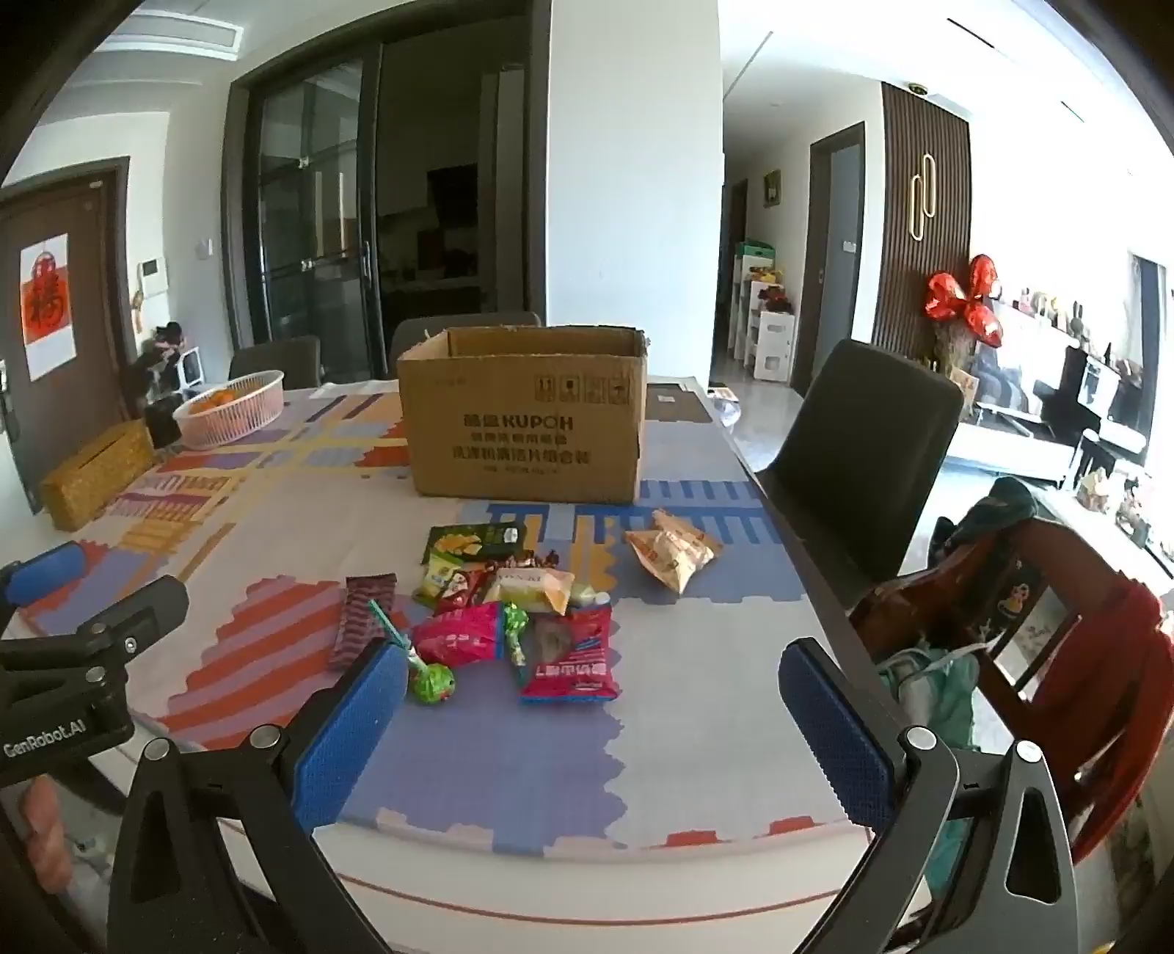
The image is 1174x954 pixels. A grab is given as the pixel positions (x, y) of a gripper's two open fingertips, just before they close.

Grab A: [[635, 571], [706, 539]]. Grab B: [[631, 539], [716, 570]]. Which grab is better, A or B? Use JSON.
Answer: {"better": "B", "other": "too_narrow"}

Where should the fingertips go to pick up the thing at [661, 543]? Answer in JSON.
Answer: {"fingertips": [[641, 525], [707, 575]]}

